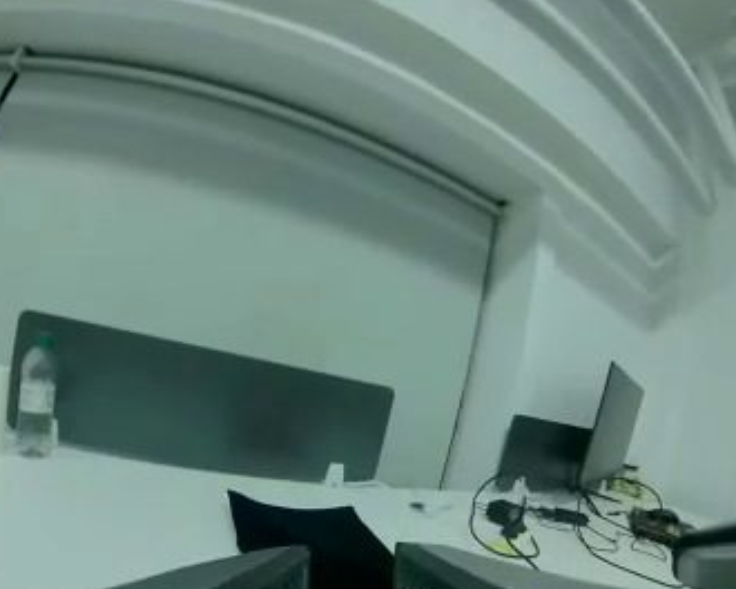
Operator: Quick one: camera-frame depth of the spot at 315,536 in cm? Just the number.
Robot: 39.8
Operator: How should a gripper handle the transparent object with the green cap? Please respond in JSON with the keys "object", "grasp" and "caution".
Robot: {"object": "clear plastic bottle", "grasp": "close around the middle of the body from the side, keeping it upright", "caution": "use gentle force so that the plastic is not crushed"}
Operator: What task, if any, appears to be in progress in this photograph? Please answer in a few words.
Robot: Possibly handling the dark cloth-like item
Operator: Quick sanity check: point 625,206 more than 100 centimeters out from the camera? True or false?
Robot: True
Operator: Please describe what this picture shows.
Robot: The picture shows a tilted view of a white desk with a clear bottle, a dark flat item near the gripper, a grey divider panel, a monitor and a tangle of cables, in front of a pale blind and a white wall.
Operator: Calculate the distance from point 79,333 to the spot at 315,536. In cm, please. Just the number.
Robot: 55.8
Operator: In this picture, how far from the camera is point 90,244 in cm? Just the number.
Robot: 76.0
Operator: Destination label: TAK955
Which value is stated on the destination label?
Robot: TAK955
